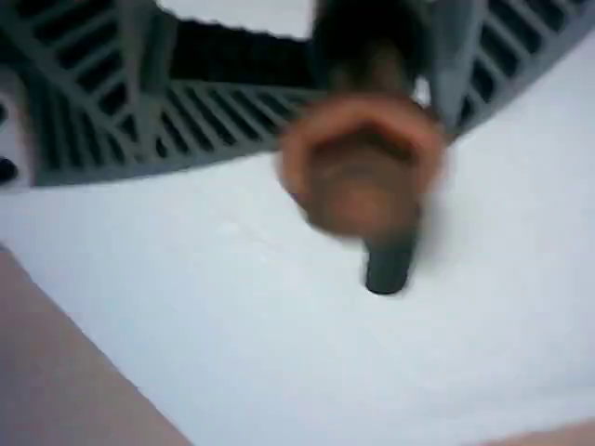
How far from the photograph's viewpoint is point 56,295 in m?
0.238

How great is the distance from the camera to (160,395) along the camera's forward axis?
225 mm

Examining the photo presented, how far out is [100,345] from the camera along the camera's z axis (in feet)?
0.758

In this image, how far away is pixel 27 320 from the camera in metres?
0.227

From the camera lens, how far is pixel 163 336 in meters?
0.243

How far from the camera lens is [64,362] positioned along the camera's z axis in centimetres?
22.1

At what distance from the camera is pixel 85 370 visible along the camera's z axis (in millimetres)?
223

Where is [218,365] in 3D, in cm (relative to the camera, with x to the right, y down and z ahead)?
(-3.9, 8.5, 24.4)

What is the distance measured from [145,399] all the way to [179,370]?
0.073 ft

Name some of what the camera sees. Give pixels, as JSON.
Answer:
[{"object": "loose black sleeve", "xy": [388, 268]}]

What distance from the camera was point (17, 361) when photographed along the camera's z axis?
0.708 ft

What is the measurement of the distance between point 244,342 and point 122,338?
0.069m

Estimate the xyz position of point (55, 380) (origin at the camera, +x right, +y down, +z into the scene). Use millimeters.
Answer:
(-118, 83, 216)

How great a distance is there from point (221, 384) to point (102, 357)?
6.6 centimetres

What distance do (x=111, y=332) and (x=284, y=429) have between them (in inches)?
4.33
